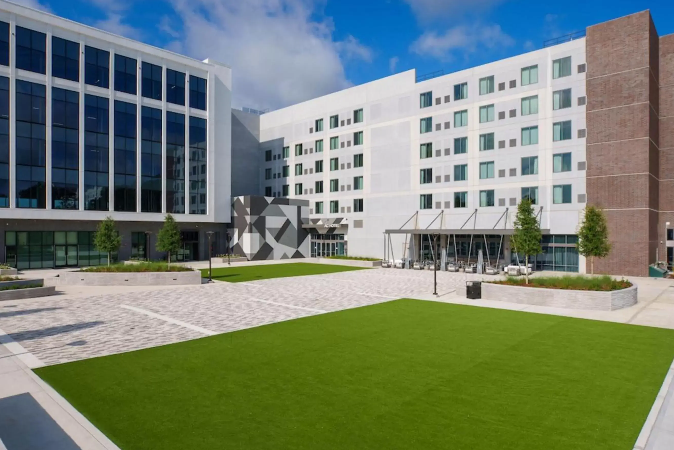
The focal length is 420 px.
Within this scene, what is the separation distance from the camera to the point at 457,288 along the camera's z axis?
25586 mm

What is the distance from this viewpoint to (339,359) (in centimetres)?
1186

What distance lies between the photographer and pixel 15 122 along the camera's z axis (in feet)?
118

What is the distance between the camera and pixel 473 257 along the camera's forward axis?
44882mm

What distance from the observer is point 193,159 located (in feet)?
158

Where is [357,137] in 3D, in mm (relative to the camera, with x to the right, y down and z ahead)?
(2583, -11413, 54976)

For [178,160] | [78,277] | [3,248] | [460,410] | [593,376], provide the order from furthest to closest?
1. [178,160]
2. [3,248]
3. [78,277]
4. [593,376]
5. [460,410]

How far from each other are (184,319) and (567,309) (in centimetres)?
1781

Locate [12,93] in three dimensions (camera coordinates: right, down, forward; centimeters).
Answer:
(-2845, -1155, 3575)

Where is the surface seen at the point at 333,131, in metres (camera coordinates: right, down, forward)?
(-0.56, -12.91, 57.67)

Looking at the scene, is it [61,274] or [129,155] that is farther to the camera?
[129,155]

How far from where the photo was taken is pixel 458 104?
45.8 m

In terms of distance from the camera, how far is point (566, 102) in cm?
3912

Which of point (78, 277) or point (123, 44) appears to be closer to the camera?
point (78, 277)

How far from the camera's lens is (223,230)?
5380 centimetres

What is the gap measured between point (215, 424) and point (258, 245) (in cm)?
4523

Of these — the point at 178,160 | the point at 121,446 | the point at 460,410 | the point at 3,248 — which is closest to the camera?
the point at 121,446

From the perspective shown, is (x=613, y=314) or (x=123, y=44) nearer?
(x=613, y=314)

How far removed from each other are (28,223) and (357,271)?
3145cm

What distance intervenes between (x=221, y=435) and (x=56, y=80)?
4292 centimetres

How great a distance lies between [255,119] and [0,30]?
36.1m

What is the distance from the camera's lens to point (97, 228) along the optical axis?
41.9m

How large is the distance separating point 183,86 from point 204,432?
4726 cm
